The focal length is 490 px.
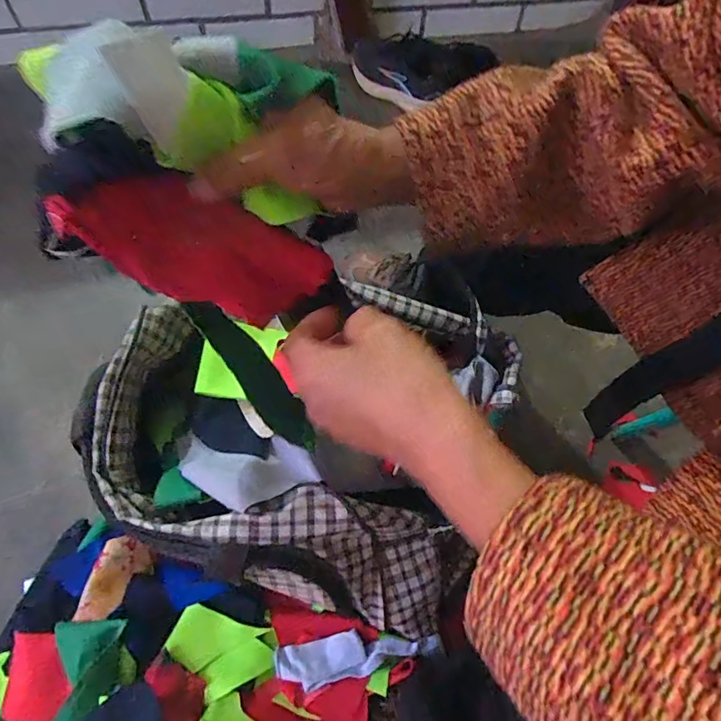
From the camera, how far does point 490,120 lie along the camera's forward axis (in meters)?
0.284

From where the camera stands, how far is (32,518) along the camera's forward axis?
0.616 m

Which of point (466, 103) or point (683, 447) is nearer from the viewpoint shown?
point (466, 103)

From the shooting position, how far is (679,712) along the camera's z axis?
149mm

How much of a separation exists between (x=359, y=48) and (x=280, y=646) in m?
1.102

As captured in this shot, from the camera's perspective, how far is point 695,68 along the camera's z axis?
257 millimetres

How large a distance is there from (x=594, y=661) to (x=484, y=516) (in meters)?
0.055

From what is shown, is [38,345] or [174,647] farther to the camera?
[38,345]

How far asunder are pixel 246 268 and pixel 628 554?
0.792 ft

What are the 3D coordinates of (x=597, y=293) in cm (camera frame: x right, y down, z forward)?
(19.2, -5.4, 39.8)

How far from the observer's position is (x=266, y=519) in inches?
17.69

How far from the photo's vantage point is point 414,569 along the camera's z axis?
0.518 metres

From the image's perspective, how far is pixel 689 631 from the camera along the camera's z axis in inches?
6.12

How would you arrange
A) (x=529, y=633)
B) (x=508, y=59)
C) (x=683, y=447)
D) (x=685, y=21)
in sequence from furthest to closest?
(x=508, y=59), (x=683, y=447), (x=685, y=21), (x=529, y=633)

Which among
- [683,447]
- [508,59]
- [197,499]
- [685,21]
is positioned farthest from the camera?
[508,59]

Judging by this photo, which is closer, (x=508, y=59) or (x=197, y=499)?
(x=197, y=499)

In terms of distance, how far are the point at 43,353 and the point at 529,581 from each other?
798 mm

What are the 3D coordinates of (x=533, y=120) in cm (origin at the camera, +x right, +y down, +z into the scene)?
(9.8, -13.7, 27.9)

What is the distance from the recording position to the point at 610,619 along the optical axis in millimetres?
163

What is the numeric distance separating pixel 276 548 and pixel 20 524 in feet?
1.260

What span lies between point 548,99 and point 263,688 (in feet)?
1.945

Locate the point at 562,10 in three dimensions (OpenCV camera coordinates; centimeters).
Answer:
(47.3, -82.0, 115.0)

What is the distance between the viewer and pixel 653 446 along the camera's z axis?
2.359 feet
